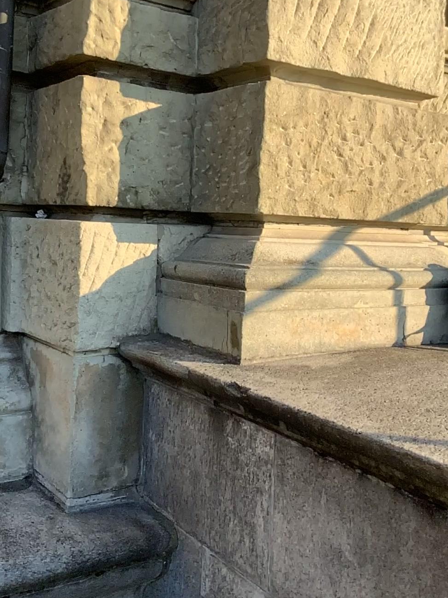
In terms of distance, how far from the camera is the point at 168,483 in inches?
106

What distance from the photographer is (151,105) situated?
2656 millimetres

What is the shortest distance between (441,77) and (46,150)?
1.60 metres

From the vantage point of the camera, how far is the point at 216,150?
263cm

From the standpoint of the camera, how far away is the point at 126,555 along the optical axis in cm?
249

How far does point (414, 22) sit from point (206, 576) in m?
2.15

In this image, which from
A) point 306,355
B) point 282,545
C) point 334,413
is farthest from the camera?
point 306,355

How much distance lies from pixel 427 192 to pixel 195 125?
969 millimetres

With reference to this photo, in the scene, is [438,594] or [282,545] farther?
[282,545]

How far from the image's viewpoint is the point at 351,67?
2.56 meters

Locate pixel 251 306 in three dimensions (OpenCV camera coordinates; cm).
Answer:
(9, 2, 233)

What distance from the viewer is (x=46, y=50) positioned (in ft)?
9.04

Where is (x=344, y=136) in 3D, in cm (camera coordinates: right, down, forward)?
(43, -58, 258)

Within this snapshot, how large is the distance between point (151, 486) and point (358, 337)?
0.96 m

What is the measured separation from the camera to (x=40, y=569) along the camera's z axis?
232 cm

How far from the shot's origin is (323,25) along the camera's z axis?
8.14 feet

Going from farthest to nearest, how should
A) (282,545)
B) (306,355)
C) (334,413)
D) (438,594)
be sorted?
(306,355), (282,545), (334,413), (438,594)

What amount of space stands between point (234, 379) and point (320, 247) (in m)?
0.65

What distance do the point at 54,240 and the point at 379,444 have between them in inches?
61.5

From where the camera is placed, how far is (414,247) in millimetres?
2852

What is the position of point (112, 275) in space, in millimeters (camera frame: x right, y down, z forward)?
(-393, -85, 2616)

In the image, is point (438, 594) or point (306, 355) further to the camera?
point (306, 355)
